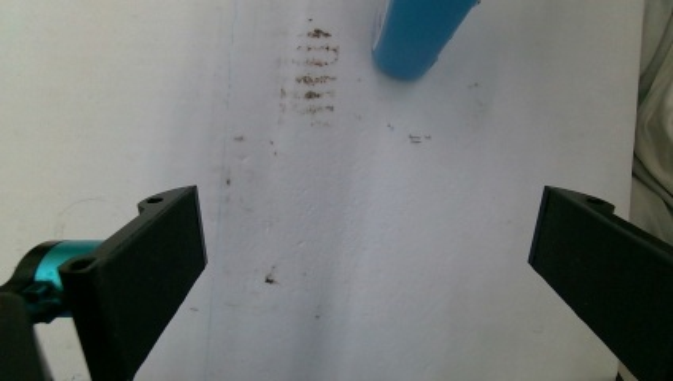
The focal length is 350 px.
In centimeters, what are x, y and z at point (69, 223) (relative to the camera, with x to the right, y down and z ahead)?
(-19.1, 2.3, 24.4)

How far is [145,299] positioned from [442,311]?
8.70 inches

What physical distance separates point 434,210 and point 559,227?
0.160 m

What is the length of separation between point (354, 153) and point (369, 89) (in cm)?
4.7

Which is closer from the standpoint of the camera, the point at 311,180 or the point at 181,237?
the point at 181,237

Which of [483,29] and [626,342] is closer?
[626,342]

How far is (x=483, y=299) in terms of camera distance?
0.812ft

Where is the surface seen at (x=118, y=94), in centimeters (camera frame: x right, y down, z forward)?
(-15.8, -6.9, 24.7)

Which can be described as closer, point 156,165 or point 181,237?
point 181,237

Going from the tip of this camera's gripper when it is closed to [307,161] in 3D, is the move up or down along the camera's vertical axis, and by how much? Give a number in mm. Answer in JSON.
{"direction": "up", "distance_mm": 29}

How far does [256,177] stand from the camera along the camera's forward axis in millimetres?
247

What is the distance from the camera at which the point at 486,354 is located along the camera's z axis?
24.6 cm

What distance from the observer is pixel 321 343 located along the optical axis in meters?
0.245

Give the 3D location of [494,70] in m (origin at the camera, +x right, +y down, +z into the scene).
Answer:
(0.116, -0.088, 0.252)

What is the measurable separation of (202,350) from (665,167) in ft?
1.541

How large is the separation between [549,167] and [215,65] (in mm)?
255

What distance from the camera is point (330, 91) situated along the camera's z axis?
9.81 inches

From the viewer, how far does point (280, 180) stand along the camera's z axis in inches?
9.73

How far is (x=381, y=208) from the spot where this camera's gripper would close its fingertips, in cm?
13.6

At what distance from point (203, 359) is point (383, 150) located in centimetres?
19.7

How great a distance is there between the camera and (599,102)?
252 mm

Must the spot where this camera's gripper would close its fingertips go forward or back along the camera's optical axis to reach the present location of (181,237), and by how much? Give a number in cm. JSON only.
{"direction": "back", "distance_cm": 2.7}

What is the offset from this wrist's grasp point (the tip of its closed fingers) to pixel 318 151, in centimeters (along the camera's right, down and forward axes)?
(-2.3, -3.5, 13.5)

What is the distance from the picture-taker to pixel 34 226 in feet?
0.799

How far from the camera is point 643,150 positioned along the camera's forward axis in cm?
36.9
